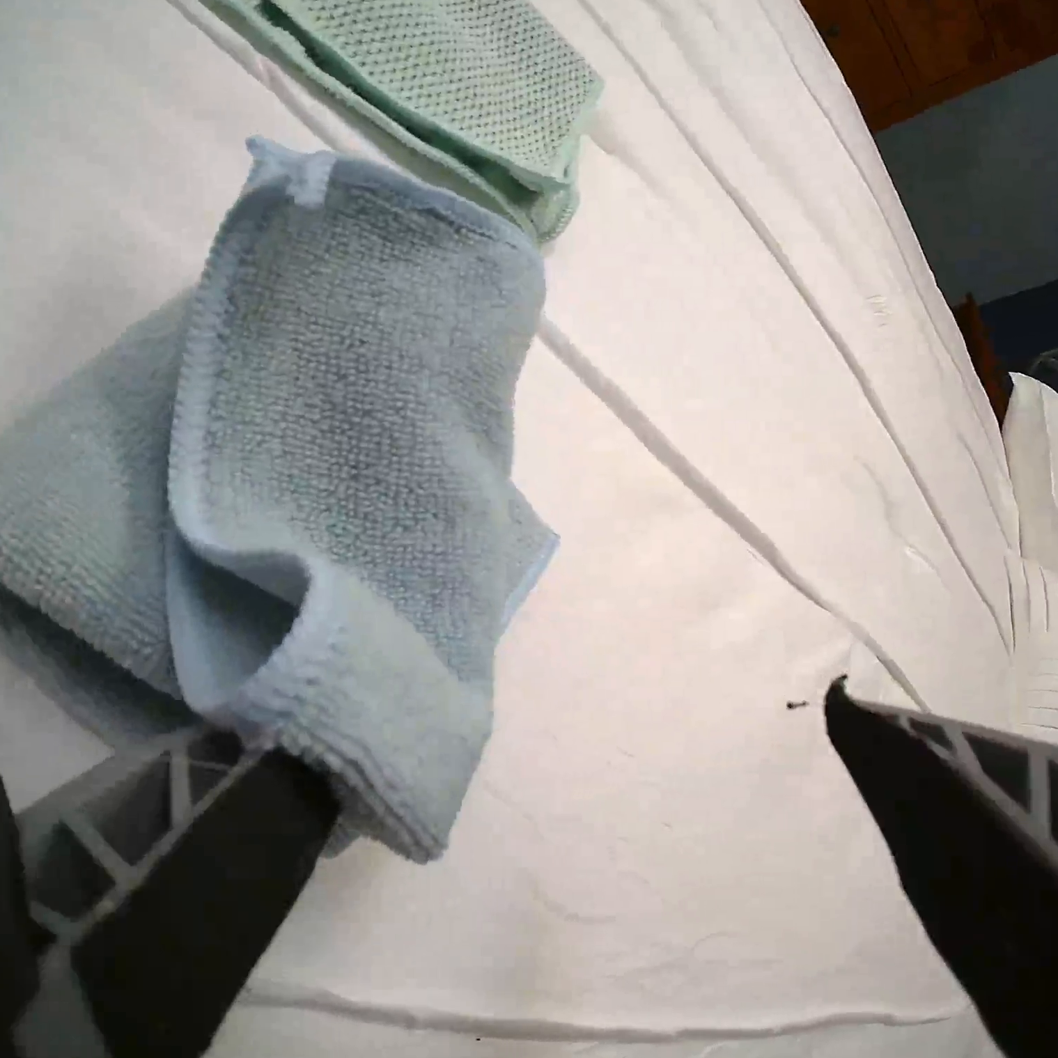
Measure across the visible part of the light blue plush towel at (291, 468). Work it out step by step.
Physical size ≈ 12.1 cm
Endpoints: (70, 379), (540, 569)
Size in the image = √((540 − 70)² + (569 − 379)²) = 507 px
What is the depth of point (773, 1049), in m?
0.258
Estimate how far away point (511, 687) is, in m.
0.198
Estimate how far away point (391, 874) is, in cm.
15.5
